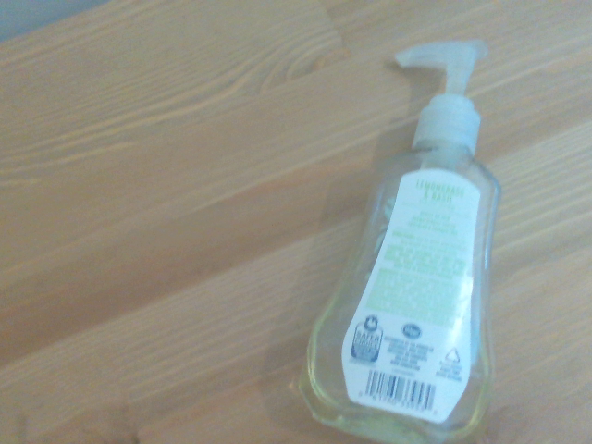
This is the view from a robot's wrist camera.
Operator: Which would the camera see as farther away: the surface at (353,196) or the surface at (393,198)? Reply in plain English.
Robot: The surface at (353,196) lies farther out.
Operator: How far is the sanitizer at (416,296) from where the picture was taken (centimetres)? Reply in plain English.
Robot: Roughly 21.4 cm.
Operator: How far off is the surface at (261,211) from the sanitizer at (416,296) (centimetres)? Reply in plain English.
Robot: Straight line: 8.9 cm.
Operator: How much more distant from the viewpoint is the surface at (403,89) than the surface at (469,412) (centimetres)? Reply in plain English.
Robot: 6.7 cm.
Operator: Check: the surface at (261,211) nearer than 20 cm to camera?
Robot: nope
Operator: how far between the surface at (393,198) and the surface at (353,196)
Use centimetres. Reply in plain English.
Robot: approx 3.9 cm
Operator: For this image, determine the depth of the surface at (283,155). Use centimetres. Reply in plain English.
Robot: Close to 27.4 cm.
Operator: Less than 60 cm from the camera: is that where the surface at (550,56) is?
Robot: yep
